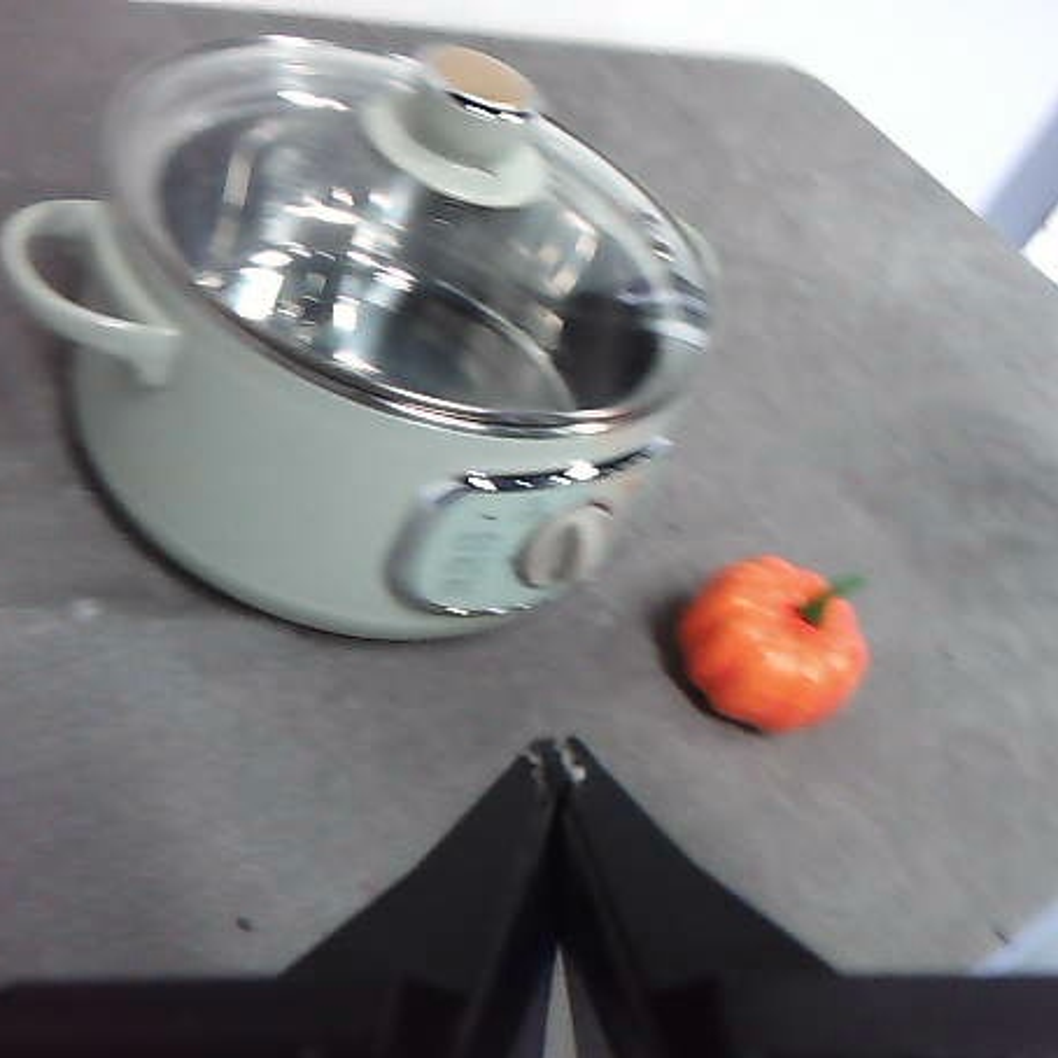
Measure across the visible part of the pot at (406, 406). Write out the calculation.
Physical span ≈ 24.6 cm
Edges: (109, 105), (607, 548)
Span in the image = √((607 − 109)² + (548 − 105)²) = 667 px
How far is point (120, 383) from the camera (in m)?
0.38
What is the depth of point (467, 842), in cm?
10.1
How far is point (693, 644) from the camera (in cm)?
48.2
